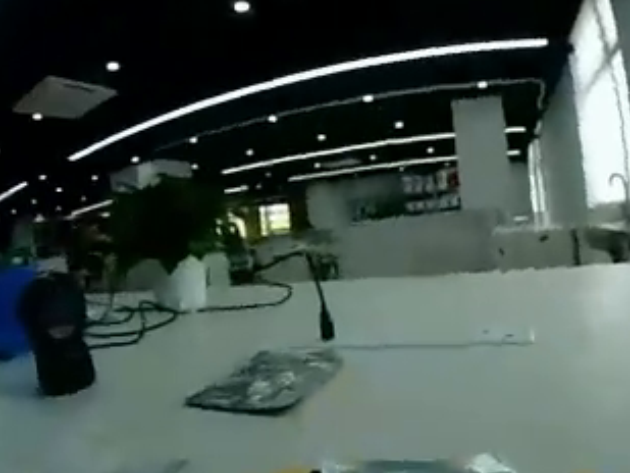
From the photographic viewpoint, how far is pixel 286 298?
3.081ft

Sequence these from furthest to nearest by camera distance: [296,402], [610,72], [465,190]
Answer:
[465,190], [610,72], [296,402]

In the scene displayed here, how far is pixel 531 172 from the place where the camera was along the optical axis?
480.3 cm

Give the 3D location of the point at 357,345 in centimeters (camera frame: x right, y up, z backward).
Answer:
(4.8, -13.0, -50.5)

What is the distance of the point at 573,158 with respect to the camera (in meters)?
3.933

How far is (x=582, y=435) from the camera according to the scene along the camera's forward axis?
0.689ft

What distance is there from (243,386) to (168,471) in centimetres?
15.9

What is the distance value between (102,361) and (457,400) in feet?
1.653

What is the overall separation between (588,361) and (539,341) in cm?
8.7

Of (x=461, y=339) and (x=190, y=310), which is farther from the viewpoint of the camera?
(x=190, y=310)

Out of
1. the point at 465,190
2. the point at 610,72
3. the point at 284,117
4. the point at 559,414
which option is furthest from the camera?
the point at 284,117

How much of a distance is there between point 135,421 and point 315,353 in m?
0.224

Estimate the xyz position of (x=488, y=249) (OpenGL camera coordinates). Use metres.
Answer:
(0.442, -0.032, -1.046)

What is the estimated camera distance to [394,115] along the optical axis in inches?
196.89

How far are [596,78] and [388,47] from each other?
207.5 centimetres

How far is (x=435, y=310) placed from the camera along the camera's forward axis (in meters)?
0.633

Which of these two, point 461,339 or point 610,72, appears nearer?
point 461,339

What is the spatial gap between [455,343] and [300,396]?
0.196 m

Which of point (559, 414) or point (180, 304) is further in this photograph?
point (180, 304)

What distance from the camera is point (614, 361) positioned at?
0.306 m

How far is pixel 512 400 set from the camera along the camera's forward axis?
285 mm

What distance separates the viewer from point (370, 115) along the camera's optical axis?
5.105m

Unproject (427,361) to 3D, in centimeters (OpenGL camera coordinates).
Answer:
(11.0, -12.7, -41.2)
